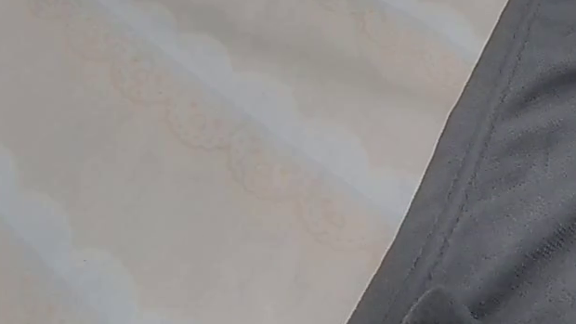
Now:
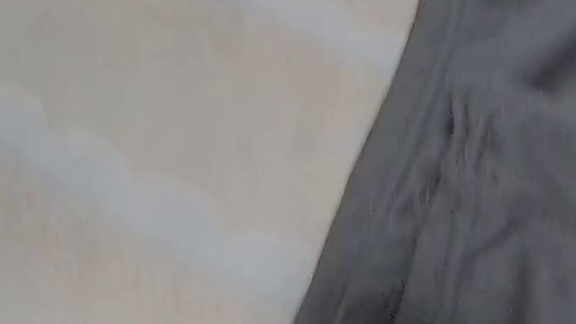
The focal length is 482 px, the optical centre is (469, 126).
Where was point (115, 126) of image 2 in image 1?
[128, 252]
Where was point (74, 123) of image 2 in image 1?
[93, 243]
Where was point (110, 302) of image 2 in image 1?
out of view
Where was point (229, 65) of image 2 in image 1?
[239, 202]
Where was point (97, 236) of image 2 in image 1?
out of view
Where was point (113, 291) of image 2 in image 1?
out of view
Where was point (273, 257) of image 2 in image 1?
out of view
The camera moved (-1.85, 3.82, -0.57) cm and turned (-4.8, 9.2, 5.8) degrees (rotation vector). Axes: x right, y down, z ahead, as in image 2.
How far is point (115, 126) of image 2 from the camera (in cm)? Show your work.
Same point in image 1: (128, 252)
Lens distortion: too large to triangulate
Depth ≈ 11.3 cm
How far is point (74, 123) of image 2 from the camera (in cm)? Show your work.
Same point in image 1: (93, 243)
Lens distortion: too large to triangulate
Depth ≈ 10.8 cm
